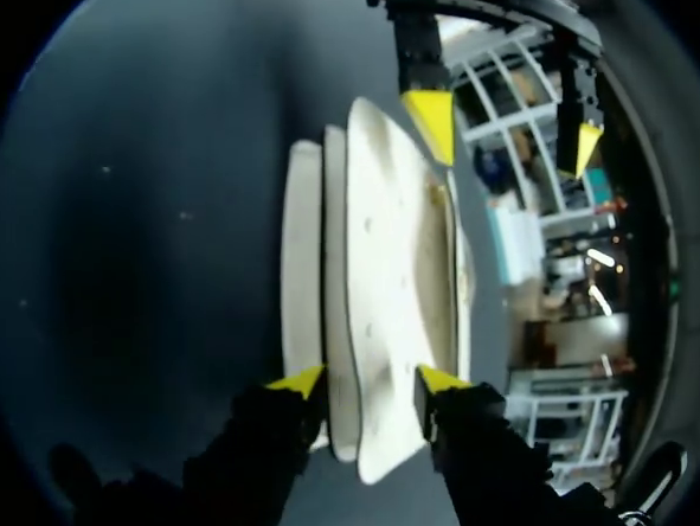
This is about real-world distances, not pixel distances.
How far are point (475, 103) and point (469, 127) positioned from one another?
1.521 feet

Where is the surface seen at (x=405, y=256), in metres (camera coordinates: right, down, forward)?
(0.031, -0.004, 0.140)

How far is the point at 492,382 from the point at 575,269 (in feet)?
14.026

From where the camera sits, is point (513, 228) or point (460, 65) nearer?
point (513, 228)

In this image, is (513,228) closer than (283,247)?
No

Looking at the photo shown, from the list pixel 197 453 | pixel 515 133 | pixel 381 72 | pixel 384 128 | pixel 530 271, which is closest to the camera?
pixel 197 453

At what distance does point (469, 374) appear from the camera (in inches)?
11.61

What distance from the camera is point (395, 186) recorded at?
0.472 ft

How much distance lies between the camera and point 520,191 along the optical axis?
2.292 m

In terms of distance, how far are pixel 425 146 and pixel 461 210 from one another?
11.4 centimetres

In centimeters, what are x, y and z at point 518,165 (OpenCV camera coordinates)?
(182.7, -111.2, 218.5)

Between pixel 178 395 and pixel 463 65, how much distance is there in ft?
13.354

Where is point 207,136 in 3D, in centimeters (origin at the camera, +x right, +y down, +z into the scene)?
(-8.5, -7.4, 11.8)

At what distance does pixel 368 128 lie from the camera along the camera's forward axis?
129 mm

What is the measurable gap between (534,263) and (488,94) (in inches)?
112.60

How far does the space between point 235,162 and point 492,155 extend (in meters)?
3.280

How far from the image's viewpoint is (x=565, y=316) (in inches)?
124.28

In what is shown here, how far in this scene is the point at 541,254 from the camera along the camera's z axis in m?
1.312

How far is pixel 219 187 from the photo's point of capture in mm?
123

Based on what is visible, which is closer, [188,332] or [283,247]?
[188,332]

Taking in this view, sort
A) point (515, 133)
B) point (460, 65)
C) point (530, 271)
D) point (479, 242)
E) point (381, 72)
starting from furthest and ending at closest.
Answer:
point (460, 65) → point (515, 133) → point (530, 271) → point (479, 242) → point (381, 72)

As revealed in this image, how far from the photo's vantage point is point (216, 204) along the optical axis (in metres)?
0.120

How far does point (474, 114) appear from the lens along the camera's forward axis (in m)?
2.898
